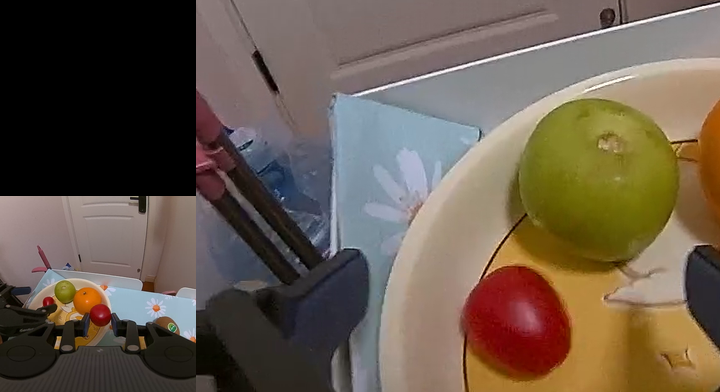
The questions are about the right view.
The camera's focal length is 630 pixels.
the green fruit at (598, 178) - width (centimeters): 5.3
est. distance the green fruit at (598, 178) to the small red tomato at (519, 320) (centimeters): 4.9
